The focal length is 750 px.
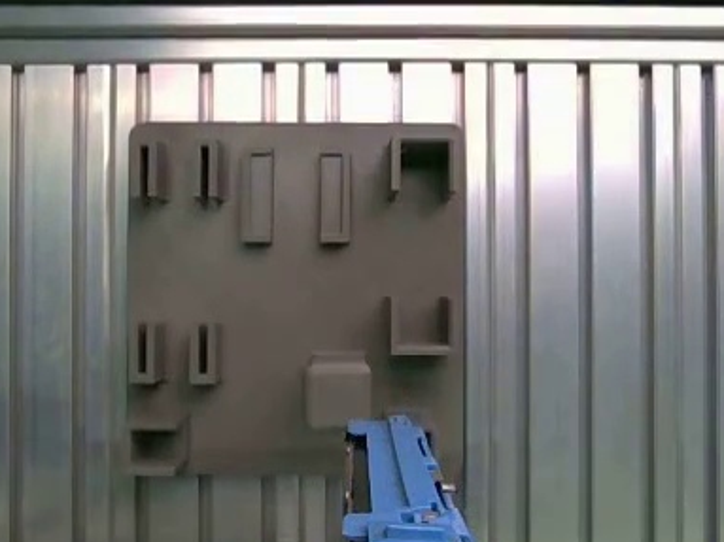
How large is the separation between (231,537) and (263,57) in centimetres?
30.0

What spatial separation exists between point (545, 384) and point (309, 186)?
0.193m

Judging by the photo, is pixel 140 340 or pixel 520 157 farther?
pixel 520 157

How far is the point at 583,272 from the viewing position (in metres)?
0.472

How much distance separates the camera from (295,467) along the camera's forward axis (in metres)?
0.459

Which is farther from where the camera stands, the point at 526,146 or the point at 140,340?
the point at 526,146

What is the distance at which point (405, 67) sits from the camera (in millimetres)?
471

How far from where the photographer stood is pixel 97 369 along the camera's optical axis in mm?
464

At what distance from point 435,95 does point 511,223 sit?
0.308ft

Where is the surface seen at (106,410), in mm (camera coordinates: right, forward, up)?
(-159, 464, -87)

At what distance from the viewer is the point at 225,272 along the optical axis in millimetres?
457

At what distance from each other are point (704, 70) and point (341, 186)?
245 millimetres

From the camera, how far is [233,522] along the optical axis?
464 mm

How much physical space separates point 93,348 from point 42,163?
120 millimetres

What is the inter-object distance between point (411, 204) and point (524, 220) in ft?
0.242

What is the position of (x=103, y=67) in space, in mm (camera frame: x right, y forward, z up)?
(-163, 467, 128)

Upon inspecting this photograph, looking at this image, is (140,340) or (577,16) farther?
(577,16)

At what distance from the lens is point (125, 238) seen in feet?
1.527

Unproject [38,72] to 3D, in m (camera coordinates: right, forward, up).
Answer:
(-0.203, 0.467, 0.125)

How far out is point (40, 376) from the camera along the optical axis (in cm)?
46.3

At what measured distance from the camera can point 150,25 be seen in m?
0.466
